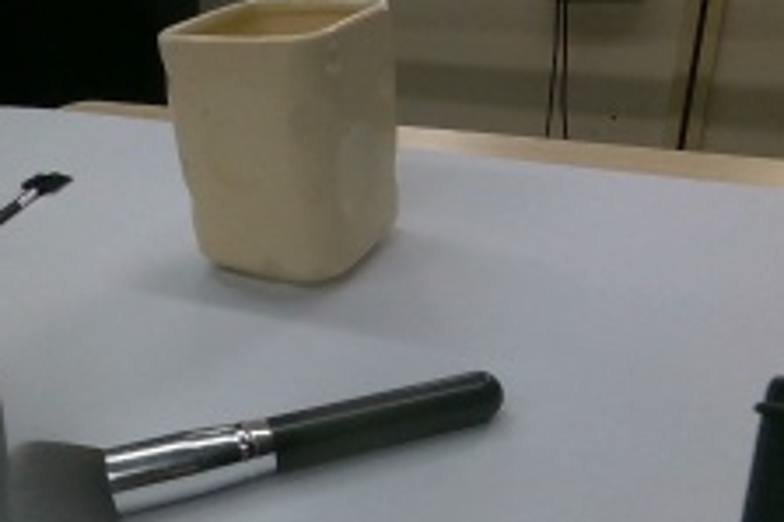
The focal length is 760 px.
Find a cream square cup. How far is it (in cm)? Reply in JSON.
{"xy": [278, 61], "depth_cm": 28.4}
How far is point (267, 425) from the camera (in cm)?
24.1
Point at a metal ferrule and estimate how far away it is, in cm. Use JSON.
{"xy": [180, 464], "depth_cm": 23.1}
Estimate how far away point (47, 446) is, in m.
0.229
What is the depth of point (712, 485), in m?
0.220
